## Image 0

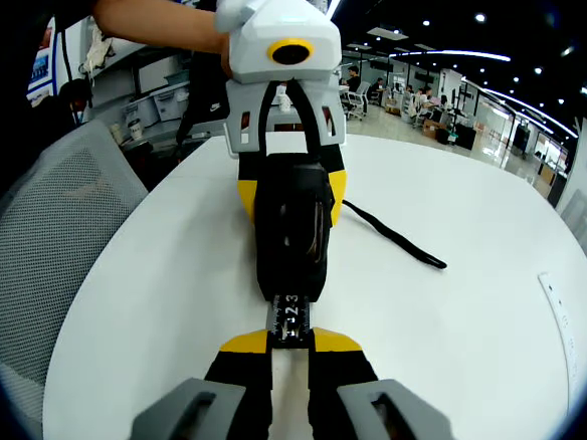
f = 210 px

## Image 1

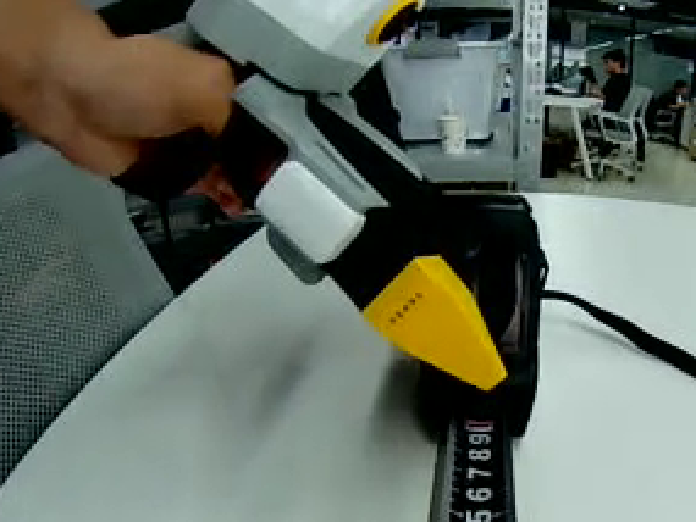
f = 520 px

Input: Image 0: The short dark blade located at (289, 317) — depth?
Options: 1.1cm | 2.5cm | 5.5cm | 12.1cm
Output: 12.1cm
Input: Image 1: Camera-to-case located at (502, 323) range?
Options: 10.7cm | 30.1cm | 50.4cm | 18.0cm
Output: 18.0cm
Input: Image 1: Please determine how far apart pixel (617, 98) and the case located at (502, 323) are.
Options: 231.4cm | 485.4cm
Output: 485.4cm
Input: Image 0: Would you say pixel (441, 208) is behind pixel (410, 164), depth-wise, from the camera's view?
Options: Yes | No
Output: No
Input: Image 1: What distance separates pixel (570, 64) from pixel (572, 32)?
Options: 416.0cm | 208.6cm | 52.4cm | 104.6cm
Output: 52.4cm
